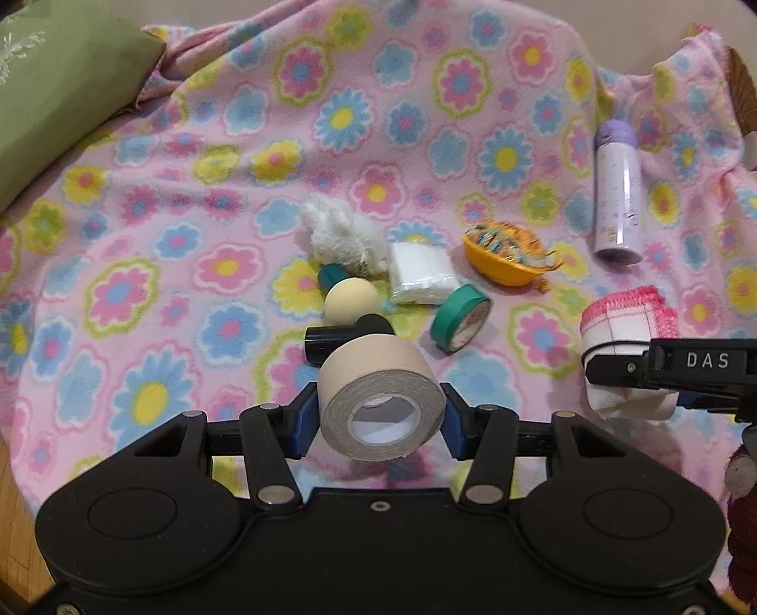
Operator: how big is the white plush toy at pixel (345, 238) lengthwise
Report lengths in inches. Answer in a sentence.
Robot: In the real world, the longest dimension of the white plush toy at pixel (345, 238) is about 2.8 in.
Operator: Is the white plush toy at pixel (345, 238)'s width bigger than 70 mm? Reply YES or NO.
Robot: NO
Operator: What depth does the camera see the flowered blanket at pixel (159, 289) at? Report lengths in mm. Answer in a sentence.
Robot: The distance between the lens and the flowered blanket at pixel (159, 289) is 238 mm.
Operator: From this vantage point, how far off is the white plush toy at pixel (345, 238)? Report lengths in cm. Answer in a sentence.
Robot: From the lens, the white plush toy at pixel (345, 238) is about 25.7 cm away.
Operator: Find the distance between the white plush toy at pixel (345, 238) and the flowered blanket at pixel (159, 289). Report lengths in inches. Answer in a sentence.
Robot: The estimated distance from the flowered blanket at pixel (159, 289) to the white plush toy at pixel (345, 238) is 6.1 in.
